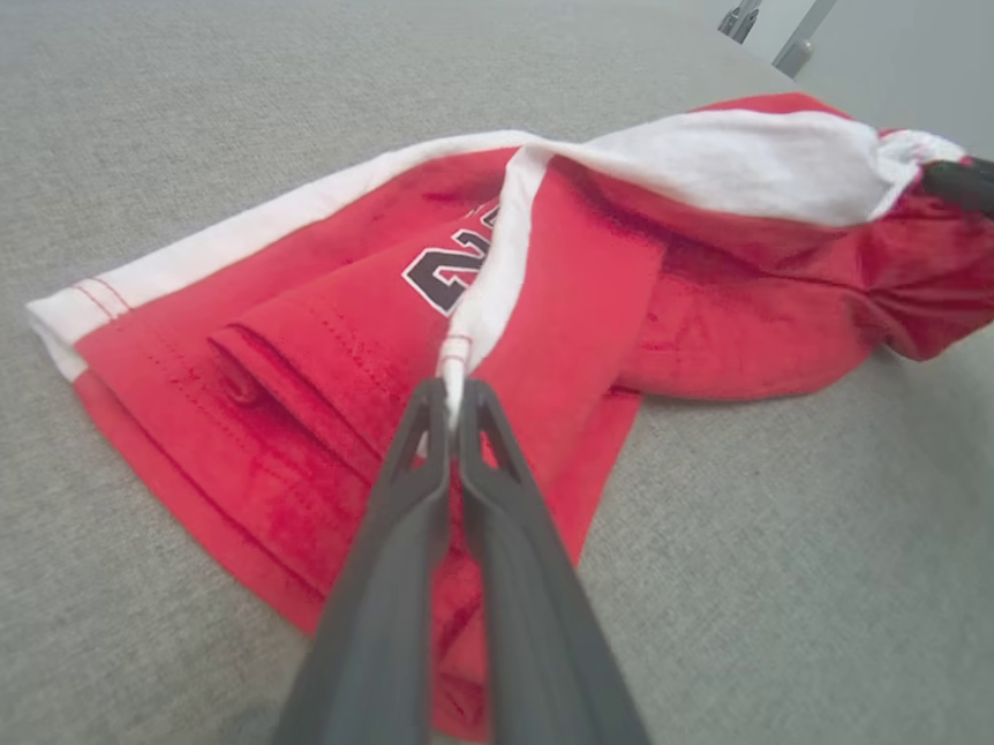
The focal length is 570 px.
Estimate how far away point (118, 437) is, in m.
0.126
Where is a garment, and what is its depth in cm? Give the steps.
Position in the image: (691, 258)
Edge pixels: (468, 136), (610, 467)
Size in the image = √((610 - 468)² + (467 - 136)²) = 360 px
Physical size ≈ 11.6 cm
Depth = focal length · physical size / size in the image = 570 · 11.6 / 360 = 18.4 cm
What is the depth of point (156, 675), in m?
0.107
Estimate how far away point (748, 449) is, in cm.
19.4
